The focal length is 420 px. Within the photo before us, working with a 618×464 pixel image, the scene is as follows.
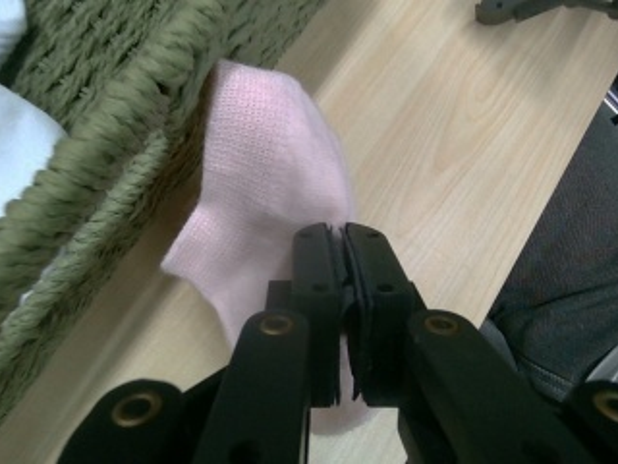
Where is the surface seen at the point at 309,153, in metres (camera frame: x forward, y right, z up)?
(0.116, 0.000, 0.022)

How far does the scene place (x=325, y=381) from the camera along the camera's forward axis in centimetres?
8.3

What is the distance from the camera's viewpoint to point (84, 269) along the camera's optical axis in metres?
0.113

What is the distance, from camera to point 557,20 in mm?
262

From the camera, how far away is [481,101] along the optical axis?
24.1cm

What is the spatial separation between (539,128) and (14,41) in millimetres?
268

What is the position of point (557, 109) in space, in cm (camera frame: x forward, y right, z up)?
(25.9, 15.1, 7.5)

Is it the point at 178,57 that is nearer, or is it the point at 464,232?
the point at 178,57

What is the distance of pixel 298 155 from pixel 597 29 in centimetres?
27.1

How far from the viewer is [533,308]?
36.2cm

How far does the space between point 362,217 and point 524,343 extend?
0.234m

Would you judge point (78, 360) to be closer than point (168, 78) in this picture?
No

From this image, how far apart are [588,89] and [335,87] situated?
0.572 feet

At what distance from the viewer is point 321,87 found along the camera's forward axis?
20.7 cm

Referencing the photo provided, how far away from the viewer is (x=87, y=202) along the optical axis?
2.66 inches

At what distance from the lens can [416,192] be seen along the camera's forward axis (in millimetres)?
223

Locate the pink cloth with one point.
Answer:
[273,203]

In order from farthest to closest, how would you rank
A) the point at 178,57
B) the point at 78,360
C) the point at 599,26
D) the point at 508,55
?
the point at 599,26 > the point at 508,55 > the point at 78,360 > the point at 178,57
